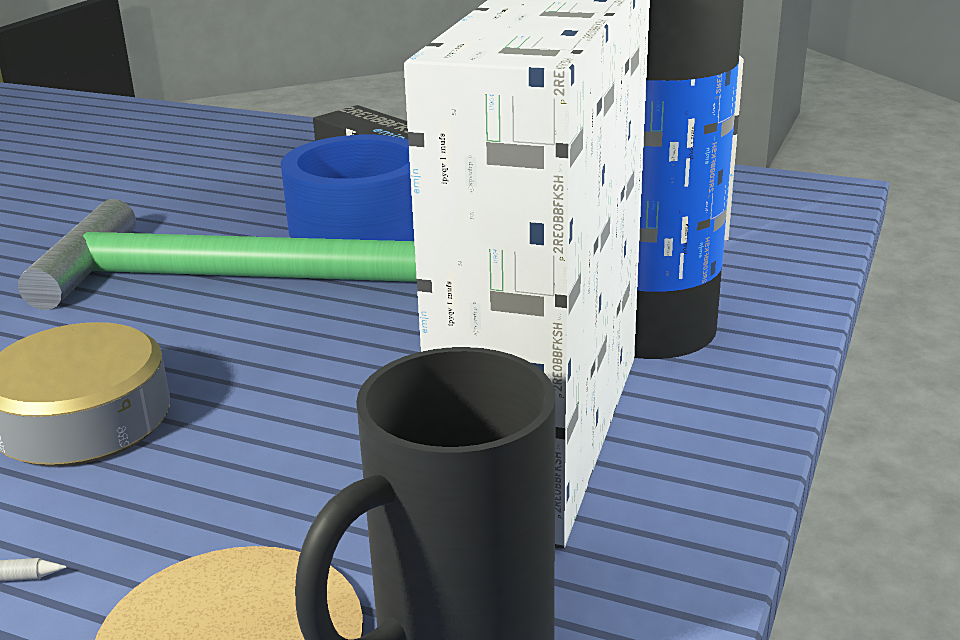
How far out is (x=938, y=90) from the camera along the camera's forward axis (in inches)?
130.33

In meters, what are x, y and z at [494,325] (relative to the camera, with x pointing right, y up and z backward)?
(0.005, -0.002, -0.418)

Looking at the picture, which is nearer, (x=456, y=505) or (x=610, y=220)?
(x=456, y=505)

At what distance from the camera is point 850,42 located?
3621mm

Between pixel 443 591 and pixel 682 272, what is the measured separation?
0.262 m

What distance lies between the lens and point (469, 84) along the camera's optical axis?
1.238ft

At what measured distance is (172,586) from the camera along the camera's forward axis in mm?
439

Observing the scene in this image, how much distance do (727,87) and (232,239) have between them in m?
0.314

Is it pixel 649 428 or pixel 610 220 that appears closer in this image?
pixel 610 220

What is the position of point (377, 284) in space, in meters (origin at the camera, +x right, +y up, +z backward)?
(-0.062, 0.022, -0.682)

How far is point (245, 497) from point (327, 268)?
0.210m

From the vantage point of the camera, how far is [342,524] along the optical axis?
34.0cm

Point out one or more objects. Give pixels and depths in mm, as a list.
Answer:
- mug [447, 503]: 346 mm
- box [535, 202]: 390 mm

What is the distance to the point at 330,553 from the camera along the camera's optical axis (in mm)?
340

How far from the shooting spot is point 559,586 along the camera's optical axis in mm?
439

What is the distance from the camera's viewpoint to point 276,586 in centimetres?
43.7

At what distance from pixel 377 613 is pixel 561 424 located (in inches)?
3.89

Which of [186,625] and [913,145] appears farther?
[913,145]
